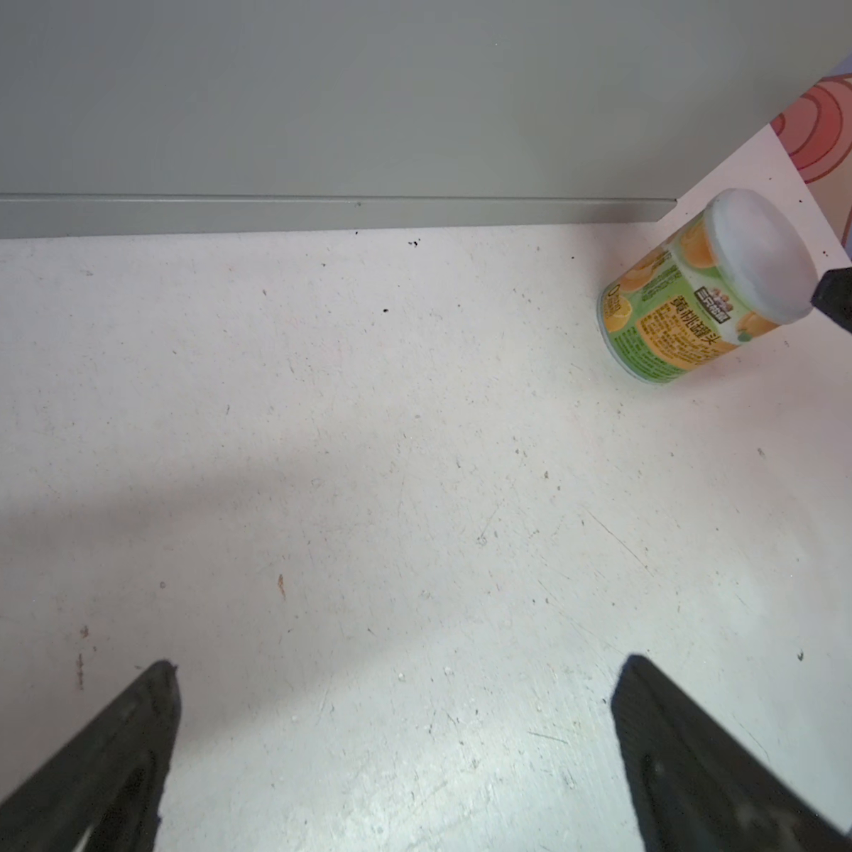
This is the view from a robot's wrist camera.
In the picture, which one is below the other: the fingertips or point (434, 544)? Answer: the fingertips
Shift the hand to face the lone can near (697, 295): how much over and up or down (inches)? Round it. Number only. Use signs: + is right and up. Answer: [7, 1]
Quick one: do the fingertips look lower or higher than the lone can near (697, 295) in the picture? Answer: lower
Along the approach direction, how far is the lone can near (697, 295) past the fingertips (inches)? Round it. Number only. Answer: 8
